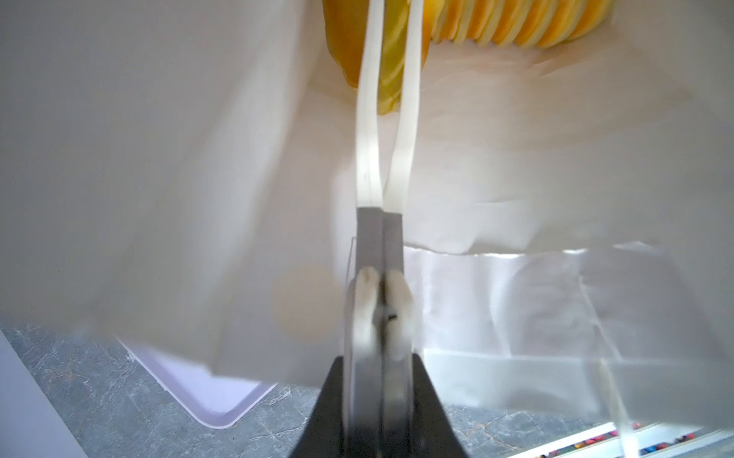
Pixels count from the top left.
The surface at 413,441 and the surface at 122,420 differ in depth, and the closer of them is the surface at 413,441.
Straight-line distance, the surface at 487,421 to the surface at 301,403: 20.6 cm.
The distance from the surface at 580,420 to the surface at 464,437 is 11.8 cm.
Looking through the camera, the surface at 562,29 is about 18.1 cm away.
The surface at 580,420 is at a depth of 26.4 cm.
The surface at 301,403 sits 29.7 cm from the camera.
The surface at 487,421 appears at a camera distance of 27.6 cm.
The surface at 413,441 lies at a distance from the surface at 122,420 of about 46.3 cm.
